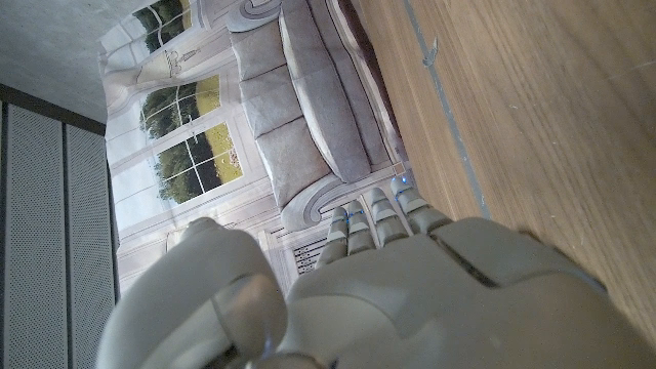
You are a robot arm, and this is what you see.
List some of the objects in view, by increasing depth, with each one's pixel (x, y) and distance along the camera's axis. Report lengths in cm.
gray perforated metal panel: [305, 256], 53.8 cm
gray perforated metal panel: [91, 277], 102.1 cm

